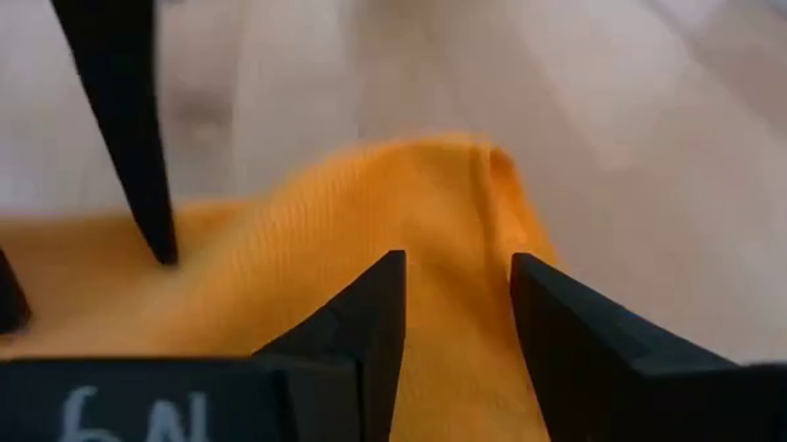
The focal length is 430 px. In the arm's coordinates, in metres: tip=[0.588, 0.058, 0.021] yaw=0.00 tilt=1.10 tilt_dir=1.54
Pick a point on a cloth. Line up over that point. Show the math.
Cloth: pixel (423, 197)
Spot straight below the gripper: (456, 312)
Error right in the picture ≈ -0.011 m
Error up in the picture ≈ 0.035 m
Picture right, in the arm's axes = (cos(yaw), sin(yaw)) = (cos(0.00), sin(0.00)) = (1.000, 0.000)
Picture up, in the arm's axes = (-sin(yaw), cos(yaw)) = (0.000, 1.000)
Move = error right × picture right + error up × picture up = -0.011 × (1.000, 0.000) + 0.035 × (0.000, 1.000) = (-0.011, 0.035) m
Goal = tip + move = (0.588, 0.058) + (-0.011, 0.035) = (0.577, 0.093) m
Length of the move = √((-0.011)² + 0.035²) = 0.037 m
Lined up before the move (within 0.02 m)? 0.037 ≥ 0.02, so no
